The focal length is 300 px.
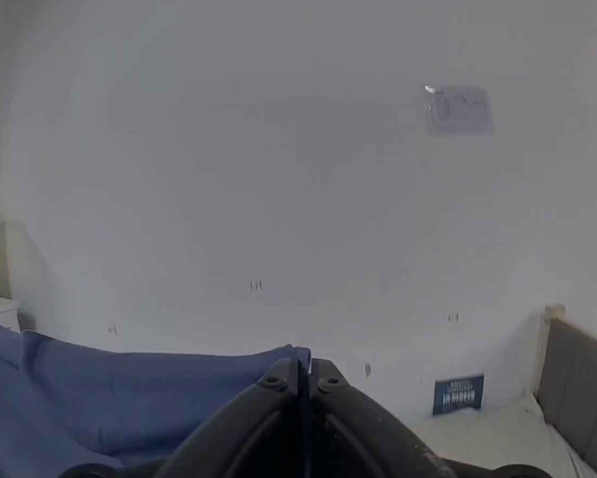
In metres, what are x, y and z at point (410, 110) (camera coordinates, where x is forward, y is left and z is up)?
(0.835, -0.338, 0.390)

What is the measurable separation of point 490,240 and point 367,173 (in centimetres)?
43.7

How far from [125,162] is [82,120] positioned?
35.8 cm

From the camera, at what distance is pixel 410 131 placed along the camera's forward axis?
33.07 inches

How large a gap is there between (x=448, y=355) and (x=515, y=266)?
35.6 cm

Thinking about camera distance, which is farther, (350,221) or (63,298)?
(63,298)

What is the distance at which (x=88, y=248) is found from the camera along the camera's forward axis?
3.490 ft

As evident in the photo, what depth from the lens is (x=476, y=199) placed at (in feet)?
2.68

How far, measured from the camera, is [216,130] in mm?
939

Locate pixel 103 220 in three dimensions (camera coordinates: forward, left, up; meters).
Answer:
(1.040, 0.763, 0.067)

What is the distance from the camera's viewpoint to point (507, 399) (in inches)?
31.58

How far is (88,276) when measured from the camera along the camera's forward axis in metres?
1.07

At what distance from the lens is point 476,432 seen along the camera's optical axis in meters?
0.68

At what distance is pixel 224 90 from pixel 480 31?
3.018 feet

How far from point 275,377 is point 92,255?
127.4 cm

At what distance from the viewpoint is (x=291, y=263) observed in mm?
922

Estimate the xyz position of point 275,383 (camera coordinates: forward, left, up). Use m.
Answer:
(0.091, 0.008, -0.046)

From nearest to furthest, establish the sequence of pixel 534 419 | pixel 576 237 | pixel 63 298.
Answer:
pixel 534 419 < pixel 576 237 < pixel 63 298

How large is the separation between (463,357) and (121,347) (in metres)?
1.26

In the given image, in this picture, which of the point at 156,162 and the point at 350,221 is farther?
the point at 156,162

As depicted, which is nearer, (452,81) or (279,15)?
(452,81)

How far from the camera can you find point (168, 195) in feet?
3.22

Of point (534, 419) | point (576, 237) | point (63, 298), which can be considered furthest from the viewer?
point (63, 298)
